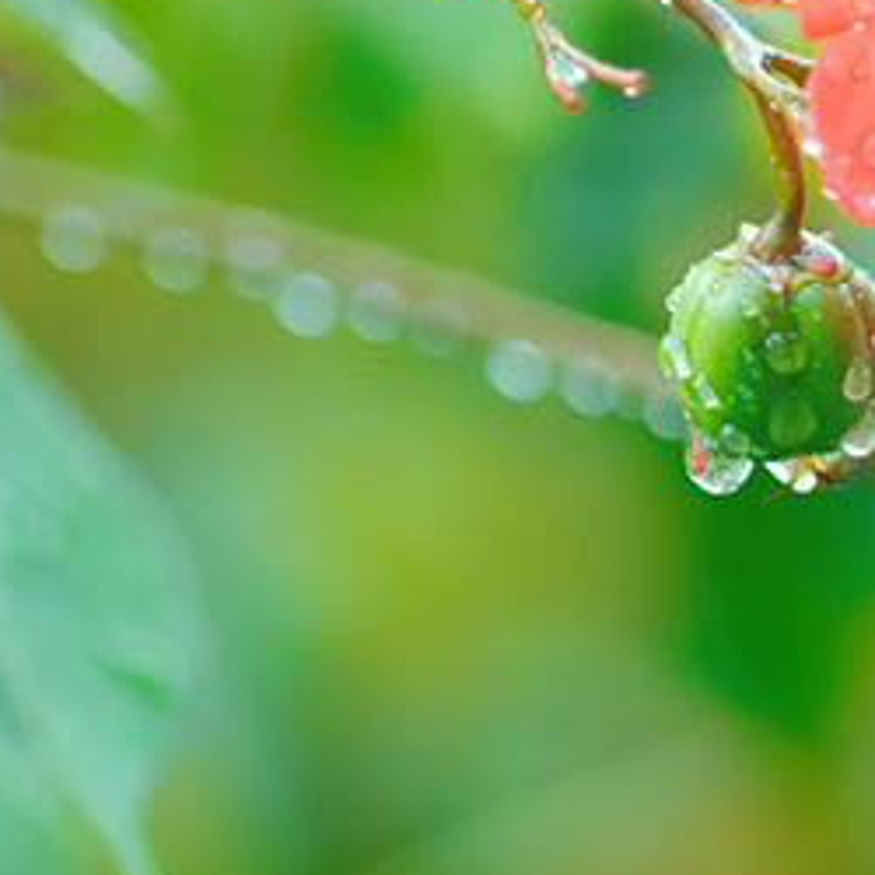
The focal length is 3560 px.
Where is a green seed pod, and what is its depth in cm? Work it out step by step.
Pixel: (775, 358)
Opposite edges: (736, 488), (806, 236)
Size in pixels = √((806 - 736)² + (488 - 236)²) = 262 px
Physical size ≈ 1.2 cm
Depth = focal length × physical size / size in pixels = 3560 × 1.2 / 262 = 16.3 cm
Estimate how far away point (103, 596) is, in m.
0.201
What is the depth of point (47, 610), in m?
0.198
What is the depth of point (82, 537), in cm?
20.4
